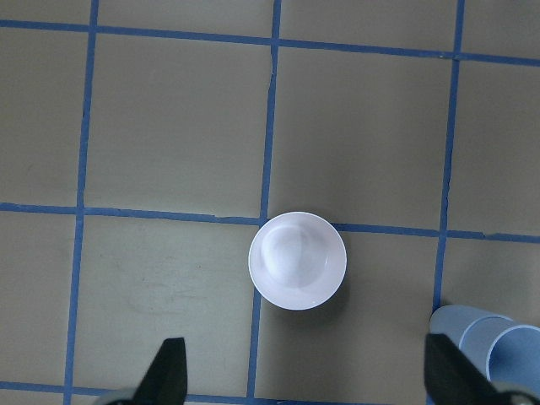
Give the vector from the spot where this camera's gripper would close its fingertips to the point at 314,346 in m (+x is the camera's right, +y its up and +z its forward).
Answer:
(0.044, -0.132, 0.362)

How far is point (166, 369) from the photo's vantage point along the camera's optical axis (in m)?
0.122

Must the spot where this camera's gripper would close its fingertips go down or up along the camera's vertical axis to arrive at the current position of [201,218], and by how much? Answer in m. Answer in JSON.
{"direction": "up", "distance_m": 0.038}

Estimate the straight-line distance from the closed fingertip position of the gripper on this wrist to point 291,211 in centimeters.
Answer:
36.4

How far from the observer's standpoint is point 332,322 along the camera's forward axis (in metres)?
0.522

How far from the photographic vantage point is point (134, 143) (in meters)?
0.516

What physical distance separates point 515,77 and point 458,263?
0.863 ft

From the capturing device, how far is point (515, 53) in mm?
525

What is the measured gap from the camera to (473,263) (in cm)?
52.6

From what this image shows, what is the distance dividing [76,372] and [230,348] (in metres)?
0.206

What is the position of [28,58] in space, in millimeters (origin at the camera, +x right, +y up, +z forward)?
(-321, 192, 513)

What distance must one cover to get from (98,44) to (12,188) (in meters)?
0.221

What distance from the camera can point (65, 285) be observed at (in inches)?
20.29

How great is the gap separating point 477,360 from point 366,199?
0.733 ft

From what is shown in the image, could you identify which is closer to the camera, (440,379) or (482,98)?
(440,379)

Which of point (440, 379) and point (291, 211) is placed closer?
point (440, 379)

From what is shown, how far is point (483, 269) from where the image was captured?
526 millimetres

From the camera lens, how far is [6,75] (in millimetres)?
512

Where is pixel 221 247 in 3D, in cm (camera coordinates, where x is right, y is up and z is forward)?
(-6.7, -5.8, 51.9)

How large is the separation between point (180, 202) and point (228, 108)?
13.9cm

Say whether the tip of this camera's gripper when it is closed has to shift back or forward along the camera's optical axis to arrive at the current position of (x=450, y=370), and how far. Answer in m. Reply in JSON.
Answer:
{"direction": "back", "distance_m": 0.035}

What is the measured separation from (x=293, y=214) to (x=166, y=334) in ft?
0.765

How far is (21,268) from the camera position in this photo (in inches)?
20.24

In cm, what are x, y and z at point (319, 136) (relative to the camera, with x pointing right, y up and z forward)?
(6.3, 9.0, 52.1)
